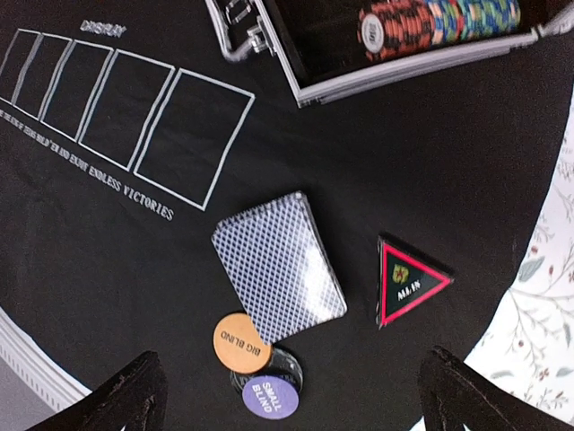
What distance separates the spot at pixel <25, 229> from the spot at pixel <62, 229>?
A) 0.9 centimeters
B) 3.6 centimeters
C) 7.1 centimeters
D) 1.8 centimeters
C

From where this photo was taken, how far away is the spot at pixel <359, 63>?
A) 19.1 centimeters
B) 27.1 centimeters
A

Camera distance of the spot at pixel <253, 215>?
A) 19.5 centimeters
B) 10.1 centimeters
A

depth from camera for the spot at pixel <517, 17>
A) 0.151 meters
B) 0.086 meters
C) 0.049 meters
A

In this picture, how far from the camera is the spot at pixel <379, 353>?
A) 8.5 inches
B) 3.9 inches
A

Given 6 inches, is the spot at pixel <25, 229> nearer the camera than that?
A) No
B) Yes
A

